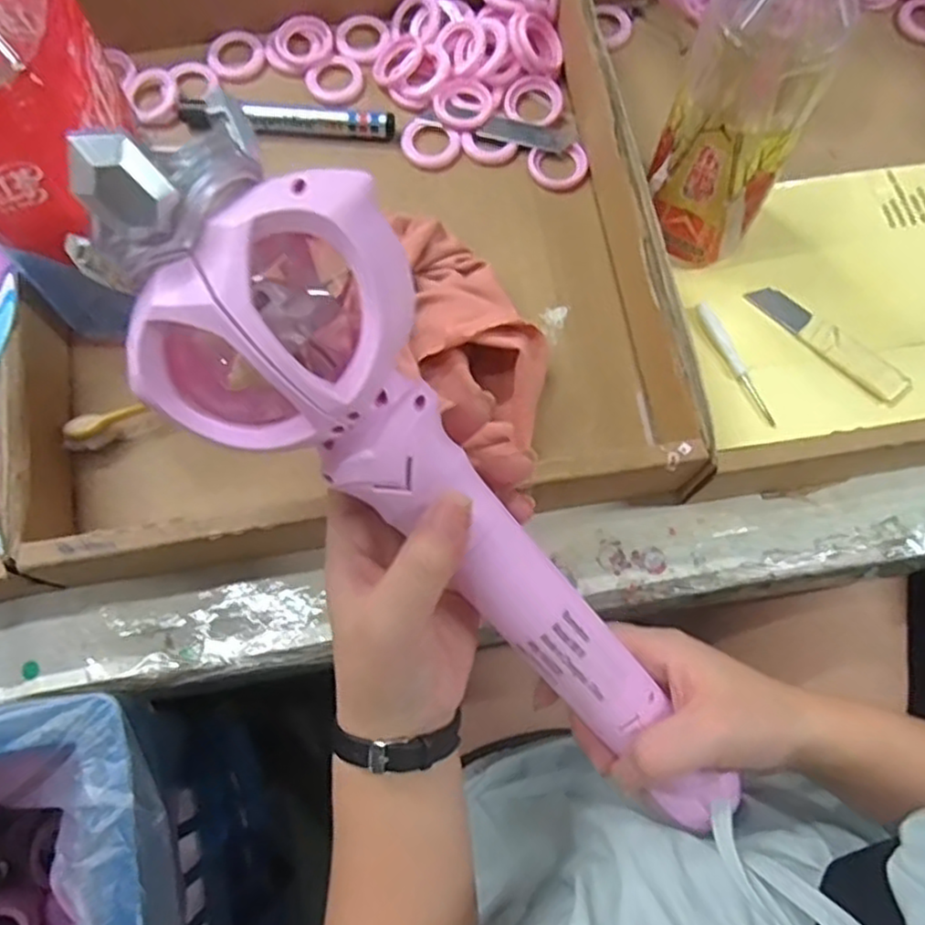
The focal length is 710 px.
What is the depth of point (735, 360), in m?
0.414
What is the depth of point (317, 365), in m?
0.256
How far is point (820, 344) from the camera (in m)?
0.415
